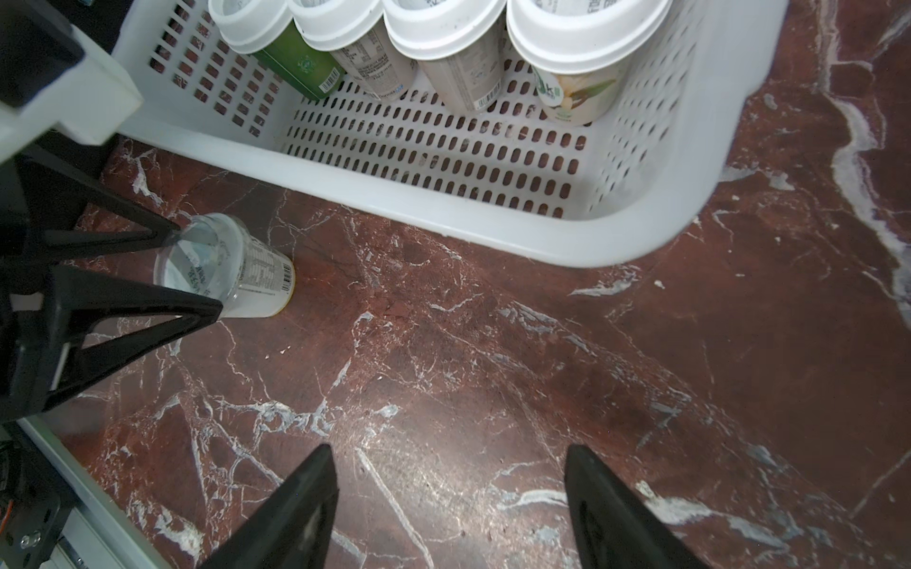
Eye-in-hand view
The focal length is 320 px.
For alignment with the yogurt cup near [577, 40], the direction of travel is right.
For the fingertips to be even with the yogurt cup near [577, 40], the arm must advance 0.11 m.
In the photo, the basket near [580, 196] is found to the right of the gripper.
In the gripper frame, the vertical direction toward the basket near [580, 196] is up.
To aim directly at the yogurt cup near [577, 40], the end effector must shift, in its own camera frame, up.
